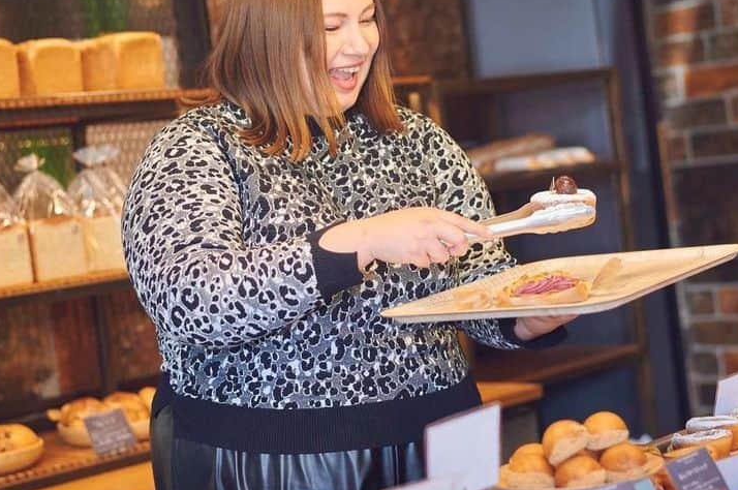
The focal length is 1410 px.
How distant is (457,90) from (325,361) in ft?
6.43

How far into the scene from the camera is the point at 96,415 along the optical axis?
313 centimetres

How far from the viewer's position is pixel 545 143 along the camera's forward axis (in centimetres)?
414

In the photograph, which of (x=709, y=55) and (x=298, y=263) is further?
(x=709, y=55)

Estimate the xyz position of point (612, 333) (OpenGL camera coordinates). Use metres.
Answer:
(0.74, -0.27, -4.30)

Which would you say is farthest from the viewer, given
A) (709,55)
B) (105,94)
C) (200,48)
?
(709,55)

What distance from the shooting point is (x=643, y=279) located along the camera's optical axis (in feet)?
6.38

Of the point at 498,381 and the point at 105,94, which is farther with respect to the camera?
the point at 498,381

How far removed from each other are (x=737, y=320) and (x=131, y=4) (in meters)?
2.27

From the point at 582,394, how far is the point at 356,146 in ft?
7.56

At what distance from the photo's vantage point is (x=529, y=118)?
441 centimetres

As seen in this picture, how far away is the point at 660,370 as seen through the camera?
187 inches

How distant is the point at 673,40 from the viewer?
4.71 m

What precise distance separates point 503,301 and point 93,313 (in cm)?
181

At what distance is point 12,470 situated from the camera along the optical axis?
3023 millimetres

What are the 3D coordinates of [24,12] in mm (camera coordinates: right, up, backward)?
(-858, 578, -3475)

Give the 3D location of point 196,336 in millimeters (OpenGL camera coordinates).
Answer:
(-229, -122, -1862)

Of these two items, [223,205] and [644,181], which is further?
[644,181]

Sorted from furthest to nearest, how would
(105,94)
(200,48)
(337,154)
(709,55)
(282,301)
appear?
(709,55), (200,48), (105,94), (337,154), (282,301)

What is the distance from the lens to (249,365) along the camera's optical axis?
82.1 inches

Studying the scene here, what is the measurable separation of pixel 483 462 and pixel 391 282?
0.67 m

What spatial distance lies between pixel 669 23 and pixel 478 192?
2.57 m

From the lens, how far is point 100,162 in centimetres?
330
